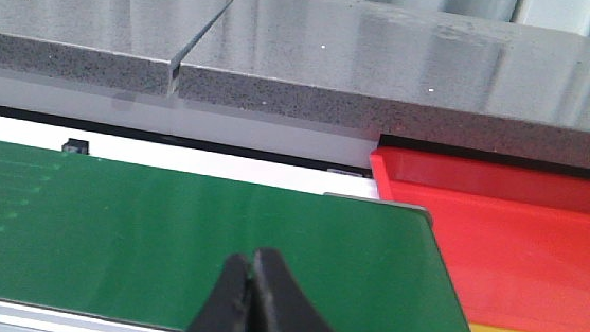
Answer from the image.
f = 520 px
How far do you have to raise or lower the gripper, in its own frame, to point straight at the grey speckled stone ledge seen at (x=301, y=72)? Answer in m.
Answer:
0.041 down
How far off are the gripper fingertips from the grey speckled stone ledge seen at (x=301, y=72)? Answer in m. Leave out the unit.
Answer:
0.436
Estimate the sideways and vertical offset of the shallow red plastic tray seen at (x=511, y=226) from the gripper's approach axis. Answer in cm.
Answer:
24.7 right, 16.9 down
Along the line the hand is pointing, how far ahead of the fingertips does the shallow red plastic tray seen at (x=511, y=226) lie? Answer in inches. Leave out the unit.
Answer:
13.2
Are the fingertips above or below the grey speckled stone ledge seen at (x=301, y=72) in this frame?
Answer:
below
